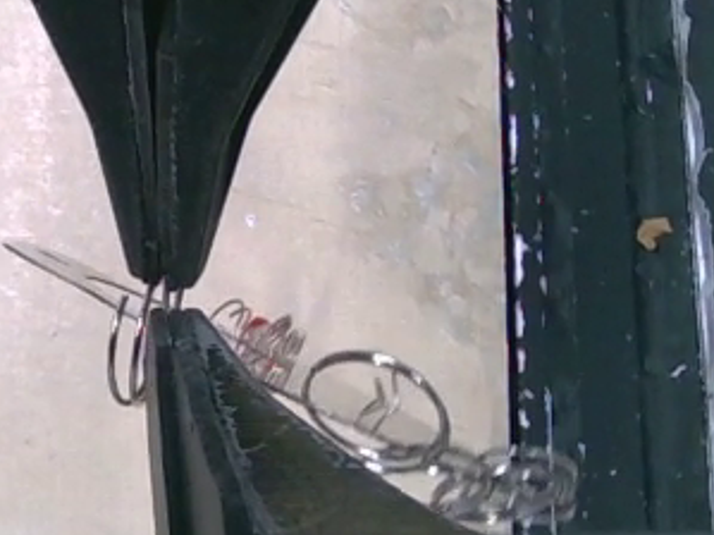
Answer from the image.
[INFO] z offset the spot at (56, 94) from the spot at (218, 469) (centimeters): 33.5
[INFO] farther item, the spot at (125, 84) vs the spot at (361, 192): spot at (361, 192)
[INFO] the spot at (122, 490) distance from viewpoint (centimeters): 40.6
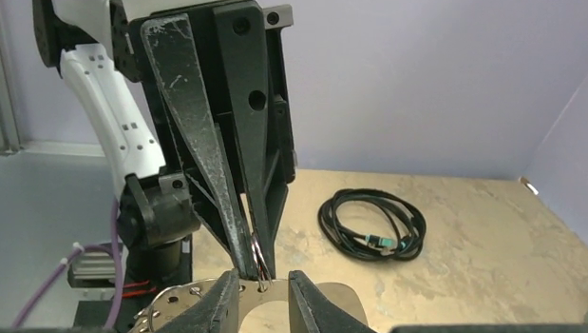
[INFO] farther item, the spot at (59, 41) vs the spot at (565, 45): spot at (565, 45)
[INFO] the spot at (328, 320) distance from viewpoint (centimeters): 9.5
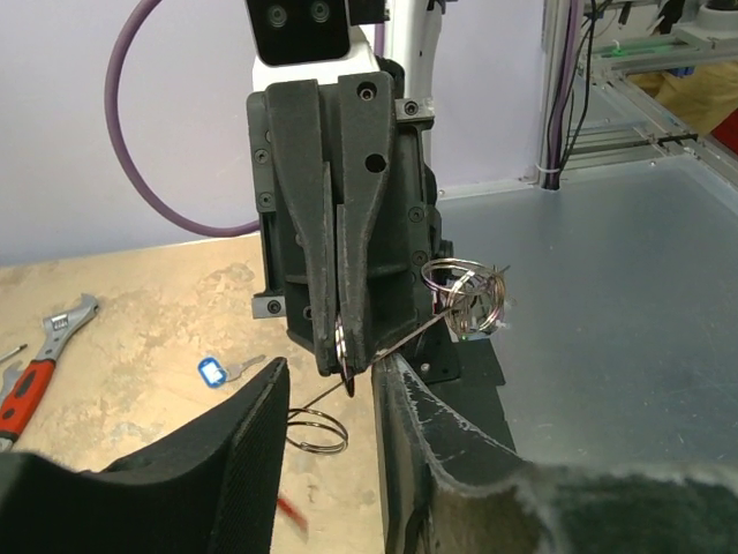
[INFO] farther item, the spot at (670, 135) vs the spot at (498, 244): spot at (670, 135)
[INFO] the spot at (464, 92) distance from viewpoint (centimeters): 71.5
